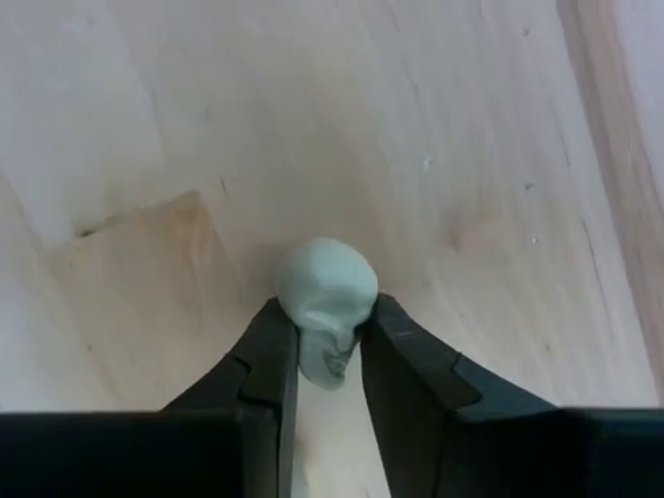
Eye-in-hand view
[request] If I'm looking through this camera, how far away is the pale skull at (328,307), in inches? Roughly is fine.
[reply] 4 in.
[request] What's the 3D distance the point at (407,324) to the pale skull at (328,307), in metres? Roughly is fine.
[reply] 0.02 m.
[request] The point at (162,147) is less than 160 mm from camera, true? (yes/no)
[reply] Yes.
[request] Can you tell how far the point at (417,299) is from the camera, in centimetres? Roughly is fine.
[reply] 11 cm.
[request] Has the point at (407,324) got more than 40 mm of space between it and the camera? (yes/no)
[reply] Yes.
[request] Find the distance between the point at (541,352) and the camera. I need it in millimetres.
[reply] 115 mm.
